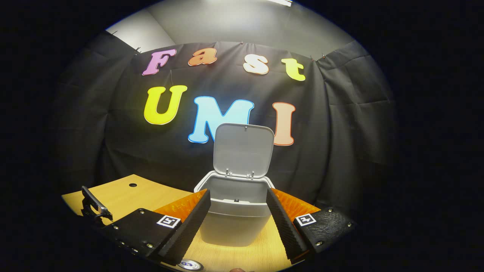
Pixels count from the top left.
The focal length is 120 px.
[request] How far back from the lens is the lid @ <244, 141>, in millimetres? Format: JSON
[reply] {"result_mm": 373}
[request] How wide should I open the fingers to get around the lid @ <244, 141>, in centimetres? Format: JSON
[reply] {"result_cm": 18.7}
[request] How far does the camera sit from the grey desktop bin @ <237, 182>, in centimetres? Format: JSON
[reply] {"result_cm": 38.2}
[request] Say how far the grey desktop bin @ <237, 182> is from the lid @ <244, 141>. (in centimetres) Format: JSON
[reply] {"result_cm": 16.1}
